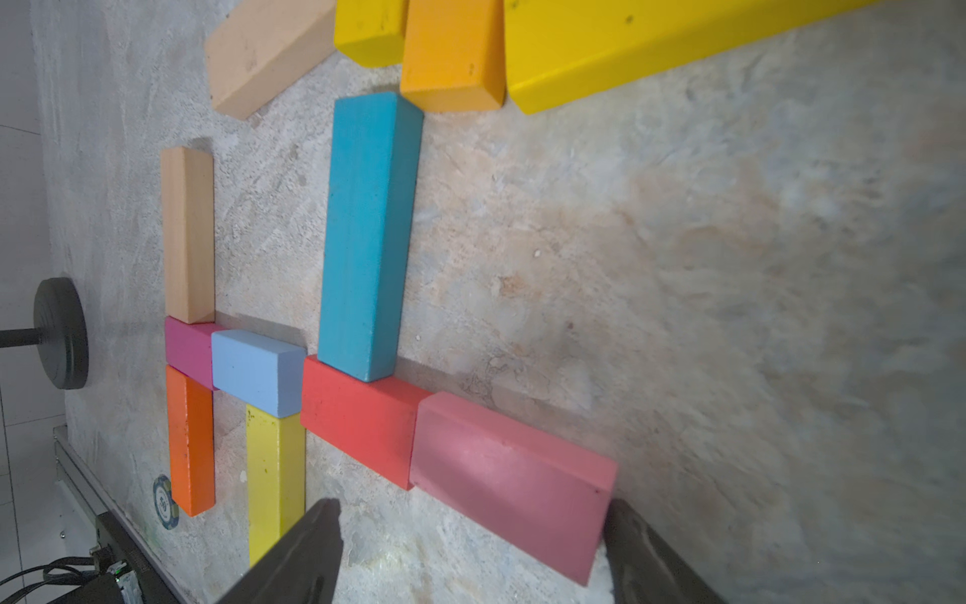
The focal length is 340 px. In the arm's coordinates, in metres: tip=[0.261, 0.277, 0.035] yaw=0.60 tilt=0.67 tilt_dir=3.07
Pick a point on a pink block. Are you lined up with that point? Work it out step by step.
Pink block: pixel (509, 485)
Spot straight below the gripper: (483, 499)
Gap right in the image ≈ 0.009 m
Gap up in the image ≈ 0.006 m
Image right, in the arm's axes = (cos(yaw), sin(yaw)) = (cos(0.60), sin(0.60)) = (0.825, 0.565)
Image up, in the arm's axes = (-sin(yaw), cos(yaw)) = (-0.565, 0.825)
Move = gap right × image right + gap up × image up = 0.009 × (0.825, 0.565) + 0.006 × (-0.565, 0.825) = (0.004, 0.010) m
Goal = tip + move = (0.261, 0.277) + (0.004, 0.010) = (0.265, 0.287) m
Distance to move = √(0.004² + 0.010²) = 0.011 m
Lined up (within 0.02 m)? 0.011 < 0.02, so yes
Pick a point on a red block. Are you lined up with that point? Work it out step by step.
Red block: pixel (361, 419)
Spot straight below the gripper: (483, 499)
Gap right in the image ≈ -0.050 m
Gap up in the image ≈ 0.014 m
Image right, in the arm's axes = (cos(yaw), sin(yaw)) = (cos(0.60), sin(0.60)) = (0.825, 0.565)
Image up, in the arm's axes = (-sin(yaw), cos(yaw)) = (-0.565, 0.825)
Move = gap right × image right + gap up × image up = -0.050 × (0.825, 0.565) + 0.014 × (-0.565, 0.825) = (-0.049, -0.017) m
Goal = tip + move = (0.261, 0.277) + (-0.049, -0.017) = (0.212, 0.260) m
Distance to move = √((-0.049)² + (-0.017)²) = 0.052 m
Lined up (within 0.02 m)? 0.052 ≥ 0.02, so no
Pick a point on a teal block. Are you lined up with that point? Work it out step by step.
Teal block: pixel (369, 234)
Spot straight below the gripper: (483, 499)
Gap right in the image ≈ -0.044 m
Gap up in the image ≈ 0.076 m
Image right, in the arm's axes = (cos(yaw), sin(yaw)) = (cos(0.60), sin(0.60)) = (0.825, 0.565)
Image up, in the arm's axes = (-sin(yaw), cos(yaw)) = (-0.565, 0.825)
Move = gap right × image right + gap up × image up = -0.044 × (0.825, 0.565) + 0.076 × (-0.565, 0.825) = (-0.079, 0.038) m
Goal = tip + move = (0.261, 0.277) + (-0.079, 0.038) = (0.182, 0.315) m
Distance to move = √((-0.079)² + 0.038²) = 0.088 m
Lined up (within 0.02 m)? 0.088 ≥ 0.02, so no
